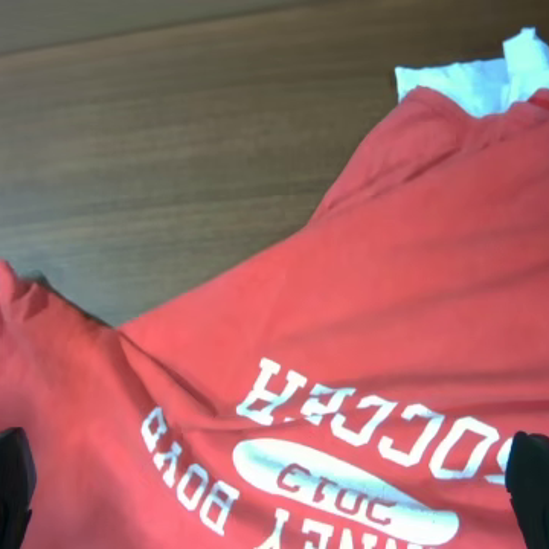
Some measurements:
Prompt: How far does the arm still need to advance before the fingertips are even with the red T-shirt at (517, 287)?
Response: 26.1 cm

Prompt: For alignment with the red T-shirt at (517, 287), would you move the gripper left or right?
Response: right

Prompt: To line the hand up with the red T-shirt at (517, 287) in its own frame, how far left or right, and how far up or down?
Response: right 17.6 cm, down 9.2 cm

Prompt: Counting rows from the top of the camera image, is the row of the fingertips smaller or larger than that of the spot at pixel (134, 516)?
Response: smaller

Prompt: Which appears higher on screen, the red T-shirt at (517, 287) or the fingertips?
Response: the red T-shirt at (517, 287)

